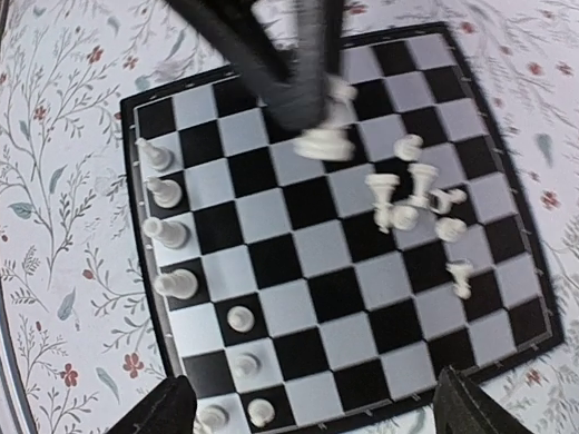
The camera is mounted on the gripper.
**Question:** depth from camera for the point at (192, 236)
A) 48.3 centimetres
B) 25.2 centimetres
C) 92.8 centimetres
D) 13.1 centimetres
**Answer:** B

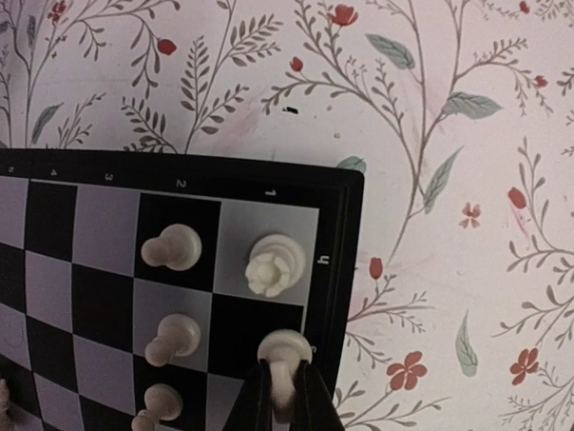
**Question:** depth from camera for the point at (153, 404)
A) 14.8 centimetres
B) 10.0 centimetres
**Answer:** B

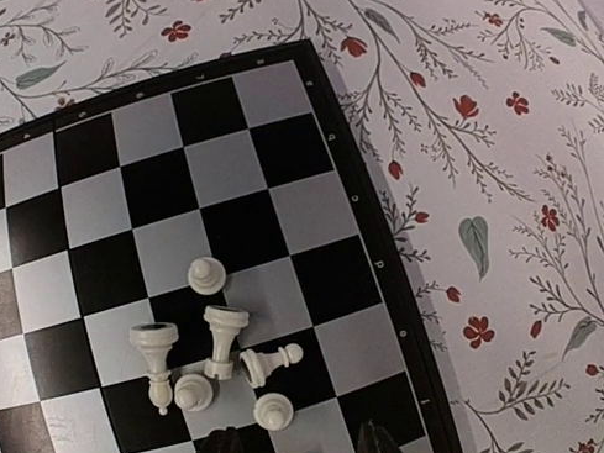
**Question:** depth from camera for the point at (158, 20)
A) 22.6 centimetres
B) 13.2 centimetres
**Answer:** A

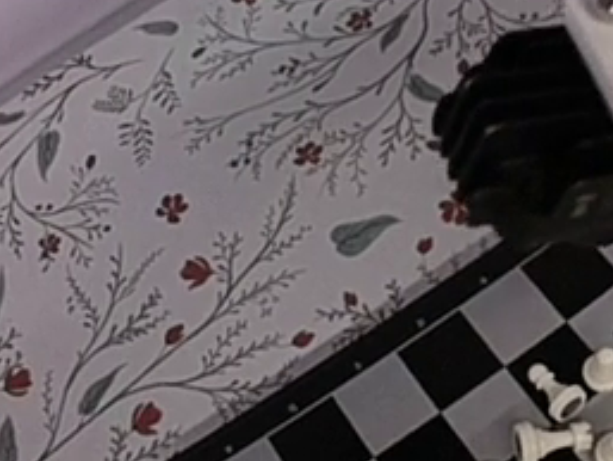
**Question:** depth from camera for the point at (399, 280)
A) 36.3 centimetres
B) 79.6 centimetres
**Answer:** A

